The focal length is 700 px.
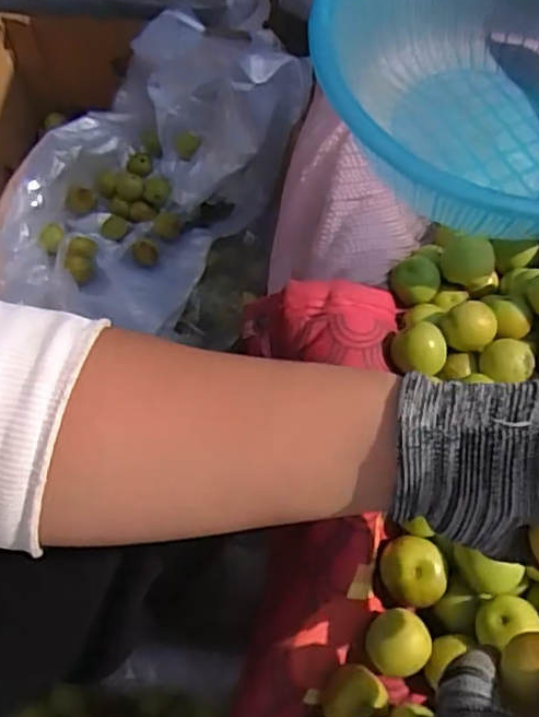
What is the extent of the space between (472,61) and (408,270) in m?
0.21

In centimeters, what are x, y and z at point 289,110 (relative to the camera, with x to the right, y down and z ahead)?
(2.3, -28.4, 80.1)

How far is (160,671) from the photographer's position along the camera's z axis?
0.53 meters

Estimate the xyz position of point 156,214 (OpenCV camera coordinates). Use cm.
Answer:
(-14.3, -18.4, 90.5)

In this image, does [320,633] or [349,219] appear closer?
[320,633]

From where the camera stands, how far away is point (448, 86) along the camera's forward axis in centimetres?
54.7

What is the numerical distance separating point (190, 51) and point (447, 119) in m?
0.47

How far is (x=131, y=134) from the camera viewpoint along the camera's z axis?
0.94 meters

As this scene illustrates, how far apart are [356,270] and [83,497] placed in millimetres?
267

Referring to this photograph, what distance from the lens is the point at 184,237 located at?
886 millimetres

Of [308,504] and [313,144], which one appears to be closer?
[308,504]

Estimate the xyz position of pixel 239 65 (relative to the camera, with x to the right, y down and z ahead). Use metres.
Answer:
(-0.032, -0.331, 0.791)

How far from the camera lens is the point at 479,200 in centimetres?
39.7

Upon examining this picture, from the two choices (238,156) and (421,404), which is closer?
(421,404)

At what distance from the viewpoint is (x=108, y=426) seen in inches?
10.57

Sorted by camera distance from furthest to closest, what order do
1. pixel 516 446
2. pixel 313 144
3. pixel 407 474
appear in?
pixel 313 144 > pixel 407 474 > pixel 516 446

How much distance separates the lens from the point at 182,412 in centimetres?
26.6

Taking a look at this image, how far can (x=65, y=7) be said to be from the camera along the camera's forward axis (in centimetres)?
92.1

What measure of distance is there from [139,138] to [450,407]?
0.81 metres

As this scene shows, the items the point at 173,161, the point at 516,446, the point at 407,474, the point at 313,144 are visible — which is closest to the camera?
the point at 516,446

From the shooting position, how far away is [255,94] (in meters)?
0.79

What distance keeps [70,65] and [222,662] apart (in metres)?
0.81

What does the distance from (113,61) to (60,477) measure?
0.81 m
